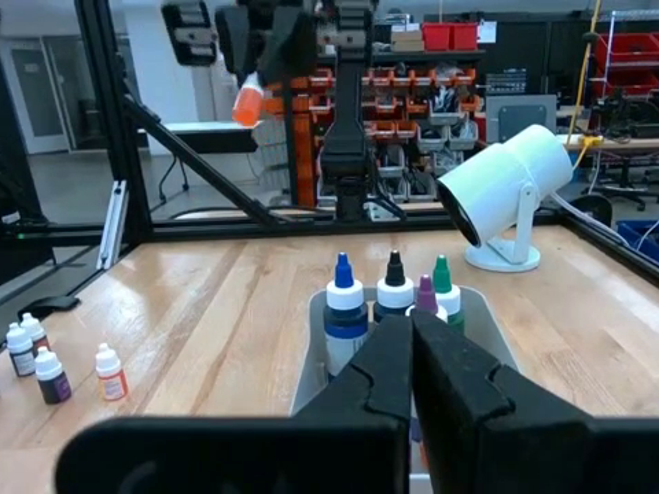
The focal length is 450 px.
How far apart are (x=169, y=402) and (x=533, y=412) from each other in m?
0.37

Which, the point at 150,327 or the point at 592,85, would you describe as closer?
the point at 150,327

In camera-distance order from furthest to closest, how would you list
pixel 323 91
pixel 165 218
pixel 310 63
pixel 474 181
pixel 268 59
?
pixel 323 91 > pixel 165 218 > pixel 474 181 > pixel 310 63 > pixel 268 59

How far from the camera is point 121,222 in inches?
28.65

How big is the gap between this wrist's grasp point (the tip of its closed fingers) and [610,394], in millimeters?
325

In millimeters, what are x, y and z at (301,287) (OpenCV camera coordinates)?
(-35, 52, 576)

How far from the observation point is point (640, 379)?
1.157ft

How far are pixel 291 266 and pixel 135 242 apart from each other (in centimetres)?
29.9

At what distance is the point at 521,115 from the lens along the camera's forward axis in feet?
7.06

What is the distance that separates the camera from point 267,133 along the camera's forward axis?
9.335ft

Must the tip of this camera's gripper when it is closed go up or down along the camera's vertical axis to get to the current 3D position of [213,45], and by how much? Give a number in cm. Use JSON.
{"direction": "up", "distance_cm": 20.3}

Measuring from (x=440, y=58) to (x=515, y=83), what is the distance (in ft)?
5.65

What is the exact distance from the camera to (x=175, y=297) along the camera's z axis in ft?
1.87

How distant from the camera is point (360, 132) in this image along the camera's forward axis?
707 mm

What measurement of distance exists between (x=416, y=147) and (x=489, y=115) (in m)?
0.40

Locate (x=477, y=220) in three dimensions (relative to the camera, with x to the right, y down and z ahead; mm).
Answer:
(184, -33, 542)

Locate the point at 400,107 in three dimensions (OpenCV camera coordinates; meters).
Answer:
(0.360, -0.705, 2.233)

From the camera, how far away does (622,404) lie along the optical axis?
32.7 centimetres

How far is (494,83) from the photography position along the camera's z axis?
3.46 m

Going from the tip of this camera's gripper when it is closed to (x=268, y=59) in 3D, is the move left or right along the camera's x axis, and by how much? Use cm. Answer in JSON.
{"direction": "left", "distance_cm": 6.7}

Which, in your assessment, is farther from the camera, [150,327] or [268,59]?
[150,327]

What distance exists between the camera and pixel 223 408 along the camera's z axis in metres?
0.37

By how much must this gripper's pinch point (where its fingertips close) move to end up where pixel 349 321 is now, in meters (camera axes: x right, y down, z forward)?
(-0.004, 0.036, 0.222)

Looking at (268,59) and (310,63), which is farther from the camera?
(310,63)

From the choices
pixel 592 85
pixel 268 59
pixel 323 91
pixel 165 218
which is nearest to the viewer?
pixel 268 59

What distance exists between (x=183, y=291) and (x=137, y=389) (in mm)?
200

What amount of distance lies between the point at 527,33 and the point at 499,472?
4.25 meters
